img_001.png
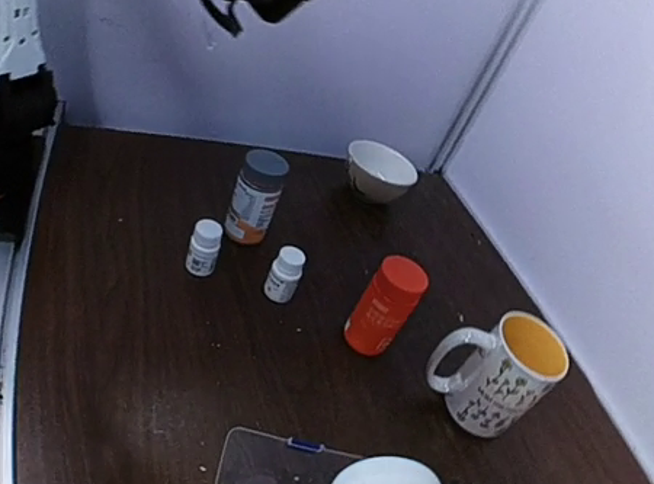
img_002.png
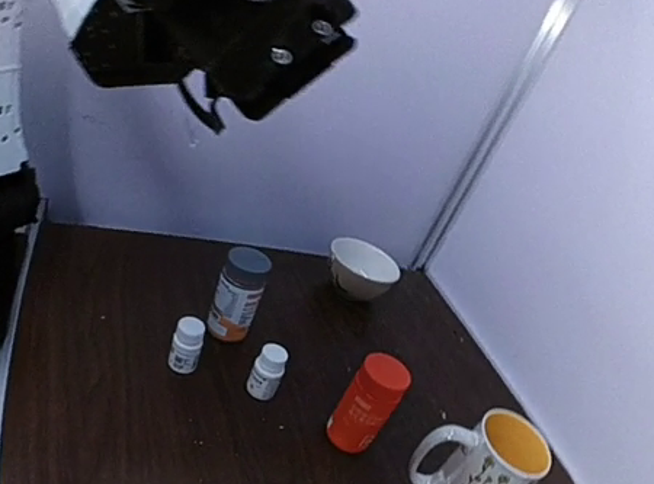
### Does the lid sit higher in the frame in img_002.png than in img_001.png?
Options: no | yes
no

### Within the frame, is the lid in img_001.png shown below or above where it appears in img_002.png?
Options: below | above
above

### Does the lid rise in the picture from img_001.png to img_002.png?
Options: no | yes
no

